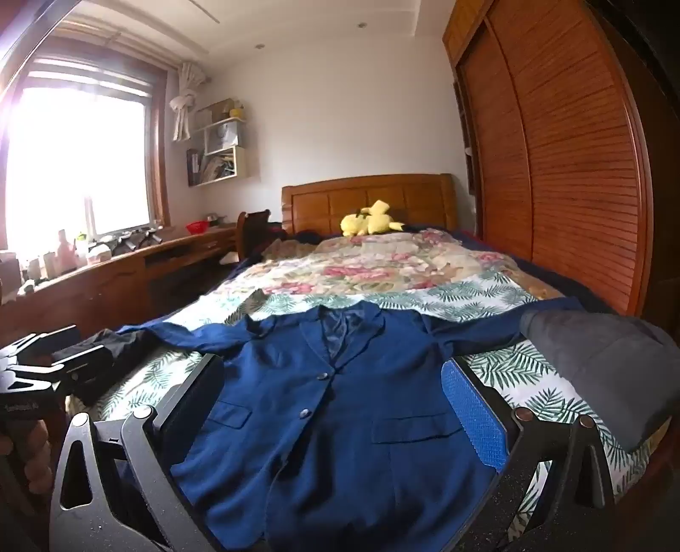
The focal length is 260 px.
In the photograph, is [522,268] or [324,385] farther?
[522,268]

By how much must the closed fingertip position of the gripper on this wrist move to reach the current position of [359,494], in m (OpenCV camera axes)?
(0.028, 0.193, 0.082)

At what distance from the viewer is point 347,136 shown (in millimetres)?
2001

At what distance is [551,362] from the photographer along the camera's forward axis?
0.333m

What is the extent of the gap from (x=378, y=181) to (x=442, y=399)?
1.959 meters

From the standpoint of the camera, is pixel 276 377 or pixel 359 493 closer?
pixel 359 493

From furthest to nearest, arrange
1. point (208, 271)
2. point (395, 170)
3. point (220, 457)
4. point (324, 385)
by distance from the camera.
1. point (395, 170)
2. point (208, 271)
3. point (324, 385)
4. point (220, 457)

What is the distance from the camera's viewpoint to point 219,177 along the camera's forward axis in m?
2.080

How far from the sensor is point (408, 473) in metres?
0.231

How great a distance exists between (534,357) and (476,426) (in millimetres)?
475

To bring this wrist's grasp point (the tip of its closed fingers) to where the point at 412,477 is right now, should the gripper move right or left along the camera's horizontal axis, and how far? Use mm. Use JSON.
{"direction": "right", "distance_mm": 89}

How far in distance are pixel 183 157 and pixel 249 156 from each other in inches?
25.45

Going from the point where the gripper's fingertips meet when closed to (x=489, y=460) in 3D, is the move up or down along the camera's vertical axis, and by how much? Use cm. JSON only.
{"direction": "down", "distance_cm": 2.0}

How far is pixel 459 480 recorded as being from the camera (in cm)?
20.1

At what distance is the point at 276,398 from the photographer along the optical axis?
1.274ft

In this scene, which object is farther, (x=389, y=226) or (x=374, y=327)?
(x=389, y=226)

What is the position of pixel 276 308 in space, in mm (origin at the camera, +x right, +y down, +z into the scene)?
(-189, 88, 857)

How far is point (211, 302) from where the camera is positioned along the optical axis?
96.0 cm

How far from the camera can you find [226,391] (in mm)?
407

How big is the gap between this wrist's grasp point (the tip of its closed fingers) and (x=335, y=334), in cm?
51.5

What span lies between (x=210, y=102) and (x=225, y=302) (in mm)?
2389

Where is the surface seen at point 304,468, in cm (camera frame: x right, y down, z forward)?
(-3.2, 21.7, 24.6)

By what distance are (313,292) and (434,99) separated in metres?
2.056

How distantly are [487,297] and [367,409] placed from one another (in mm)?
535

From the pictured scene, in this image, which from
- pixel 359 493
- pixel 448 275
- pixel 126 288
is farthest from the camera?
pixel 126 288

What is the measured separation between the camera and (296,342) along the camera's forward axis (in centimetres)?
61.1

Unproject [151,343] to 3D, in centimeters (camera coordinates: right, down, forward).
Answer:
(-47.8, 16.3, 55.9)
